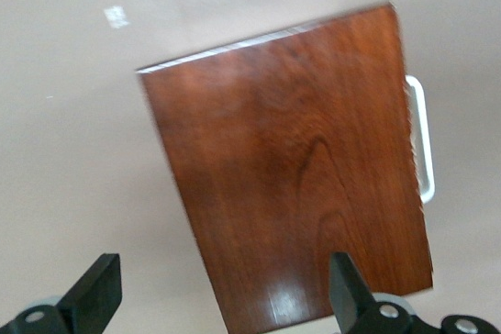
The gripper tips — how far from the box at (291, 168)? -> 0.221 m
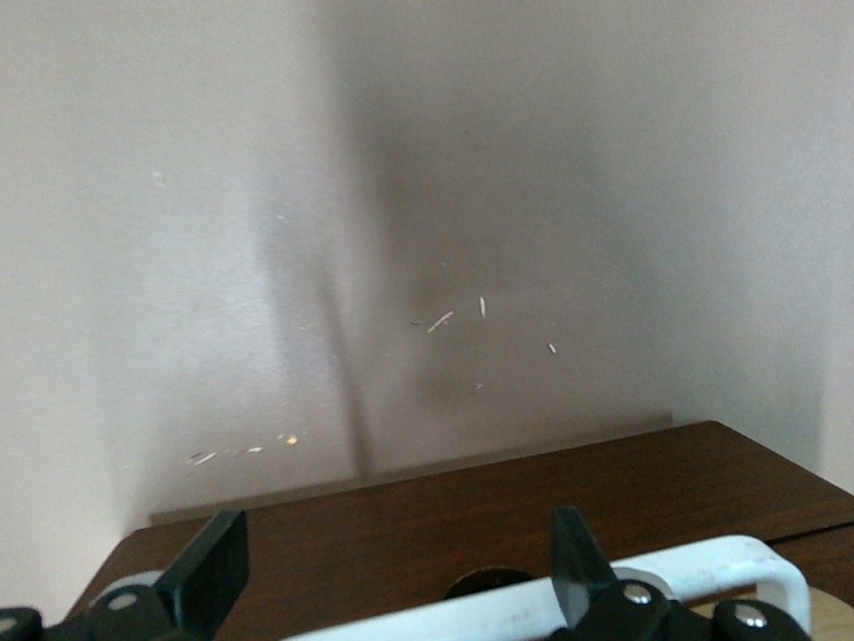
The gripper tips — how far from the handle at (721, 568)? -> 0.101 m
